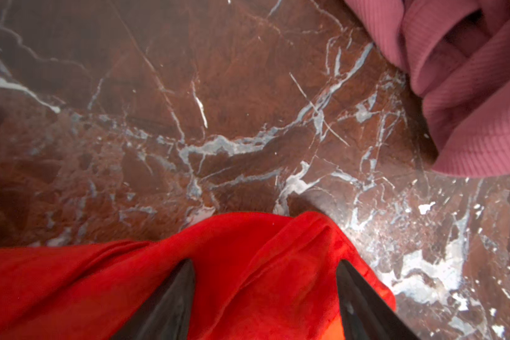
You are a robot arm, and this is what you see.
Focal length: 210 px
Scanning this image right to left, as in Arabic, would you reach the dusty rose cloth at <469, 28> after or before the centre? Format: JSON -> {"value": "before"}
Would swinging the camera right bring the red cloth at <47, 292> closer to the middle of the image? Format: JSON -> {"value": "no"}
